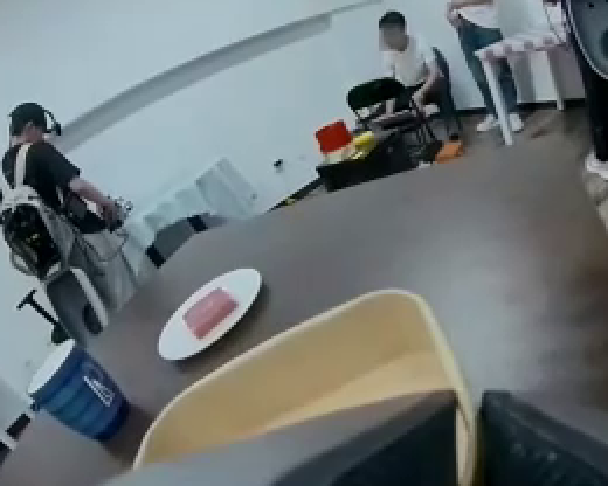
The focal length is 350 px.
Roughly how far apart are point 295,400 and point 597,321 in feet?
0.632

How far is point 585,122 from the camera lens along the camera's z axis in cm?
187.8

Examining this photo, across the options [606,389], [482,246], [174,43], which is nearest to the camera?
[606,389]

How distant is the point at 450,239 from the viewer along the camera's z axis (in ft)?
1.131

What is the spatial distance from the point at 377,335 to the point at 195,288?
0.491m

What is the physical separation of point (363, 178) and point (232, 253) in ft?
4.814

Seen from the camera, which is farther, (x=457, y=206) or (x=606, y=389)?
(x=457, y=206)

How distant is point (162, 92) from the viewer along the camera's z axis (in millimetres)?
2747

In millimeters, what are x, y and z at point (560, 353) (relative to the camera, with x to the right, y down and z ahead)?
(153, 76, 177)

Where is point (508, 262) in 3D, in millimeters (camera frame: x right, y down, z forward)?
(172, 20, 268)

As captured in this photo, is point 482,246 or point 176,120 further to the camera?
point 176,120

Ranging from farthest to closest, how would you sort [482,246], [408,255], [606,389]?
1. [408,255]
2. [482,246]
3. [606,389]

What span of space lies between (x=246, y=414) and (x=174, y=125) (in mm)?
3001

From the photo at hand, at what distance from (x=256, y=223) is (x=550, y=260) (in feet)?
1.893

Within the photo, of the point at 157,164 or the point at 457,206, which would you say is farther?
the point at 157,164

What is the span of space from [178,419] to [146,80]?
2.995 meters

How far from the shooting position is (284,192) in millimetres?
3359

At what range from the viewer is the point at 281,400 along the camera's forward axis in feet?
0.584

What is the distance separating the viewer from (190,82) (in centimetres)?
281.6

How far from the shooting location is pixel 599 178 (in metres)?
1.365

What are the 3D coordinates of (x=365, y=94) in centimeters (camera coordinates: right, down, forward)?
(37.6, -103.1, 233.8)

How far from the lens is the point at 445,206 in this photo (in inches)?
15.99

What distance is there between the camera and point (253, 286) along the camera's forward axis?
472 mm
